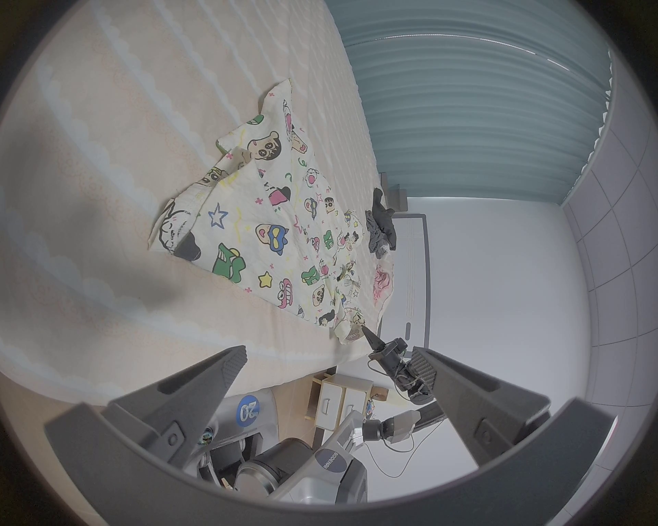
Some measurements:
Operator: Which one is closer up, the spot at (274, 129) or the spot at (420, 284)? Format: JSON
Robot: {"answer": "spot at (274, 129)"}
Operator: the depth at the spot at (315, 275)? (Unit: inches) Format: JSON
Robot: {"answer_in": 12.8}
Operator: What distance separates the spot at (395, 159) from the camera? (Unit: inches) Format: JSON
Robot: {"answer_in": 62.2}
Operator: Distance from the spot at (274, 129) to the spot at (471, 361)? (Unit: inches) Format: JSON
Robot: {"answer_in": 78.0}
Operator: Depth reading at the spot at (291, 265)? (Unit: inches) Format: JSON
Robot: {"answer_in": 10.7}
